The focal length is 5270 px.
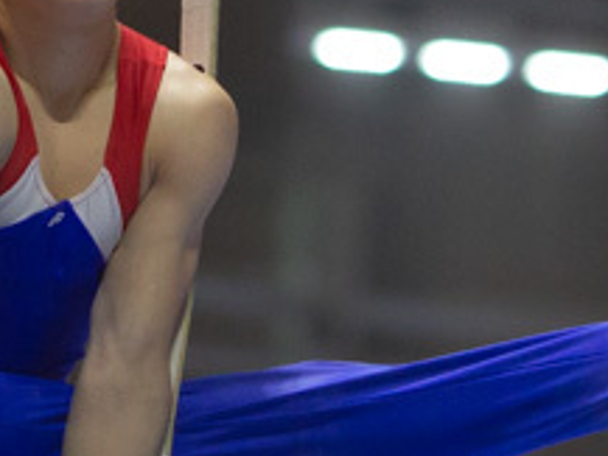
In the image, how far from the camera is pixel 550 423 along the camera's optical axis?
7.31 m

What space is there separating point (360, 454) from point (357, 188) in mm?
9623

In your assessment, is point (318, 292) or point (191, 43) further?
point (318, 292)

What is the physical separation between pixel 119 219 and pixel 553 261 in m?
10.7

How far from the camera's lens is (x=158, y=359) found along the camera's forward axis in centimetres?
697

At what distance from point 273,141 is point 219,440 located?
924 cm

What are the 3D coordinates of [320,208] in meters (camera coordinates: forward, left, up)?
(17.00, -0.05, 0.06)

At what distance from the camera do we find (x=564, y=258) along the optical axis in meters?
17.8

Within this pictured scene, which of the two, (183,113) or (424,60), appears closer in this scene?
(183,113)

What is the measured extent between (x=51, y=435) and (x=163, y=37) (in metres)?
10.1

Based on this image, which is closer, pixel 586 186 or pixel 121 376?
pixel 121 376

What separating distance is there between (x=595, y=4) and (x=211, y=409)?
33.7 feet

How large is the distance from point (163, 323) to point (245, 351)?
34.2ft

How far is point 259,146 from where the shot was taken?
16531 mm

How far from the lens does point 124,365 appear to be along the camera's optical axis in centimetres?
692

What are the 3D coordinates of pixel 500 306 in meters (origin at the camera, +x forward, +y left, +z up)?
(17.62, -0.66, -0.26)

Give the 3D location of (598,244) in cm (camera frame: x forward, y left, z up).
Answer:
(1765, -98, -6)

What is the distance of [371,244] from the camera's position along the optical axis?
17.0 m

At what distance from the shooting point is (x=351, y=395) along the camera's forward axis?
730cm

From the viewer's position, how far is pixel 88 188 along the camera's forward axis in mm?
7000

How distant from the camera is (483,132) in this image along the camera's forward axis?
1704 centimetres
